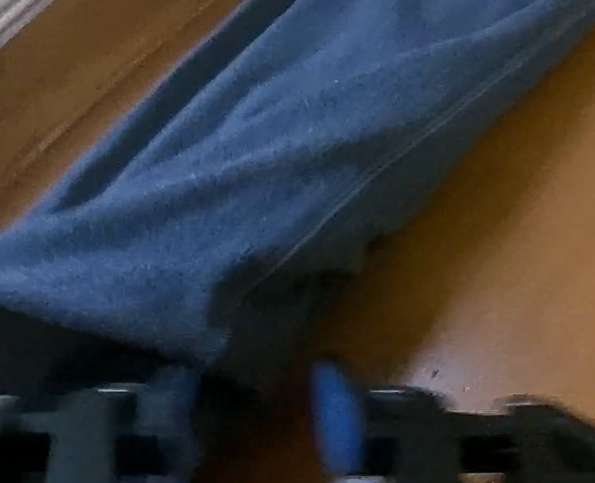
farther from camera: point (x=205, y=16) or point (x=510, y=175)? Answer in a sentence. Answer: Seen from the camera, of point (x=205, y=16) and point (x=510, y=175) the further one is point (x=205, y=16).
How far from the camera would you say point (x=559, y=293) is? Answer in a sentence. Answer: From the viewpoint of this photo, point (x=559, y=293) is 14.2cm away.
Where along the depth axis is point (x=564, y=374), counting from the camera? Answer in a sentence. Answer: Looking through the camera, point (x=564, y=374) is about 12.8cm away.
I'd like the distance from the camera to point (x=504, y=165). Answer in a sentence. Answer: The image puts point (x=504, y=165) at a depth of 17.7cm.
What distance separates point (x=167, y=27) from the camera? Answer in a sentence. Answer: The z-distance from the camera to point (x=167, y=27) is 40.7cm.
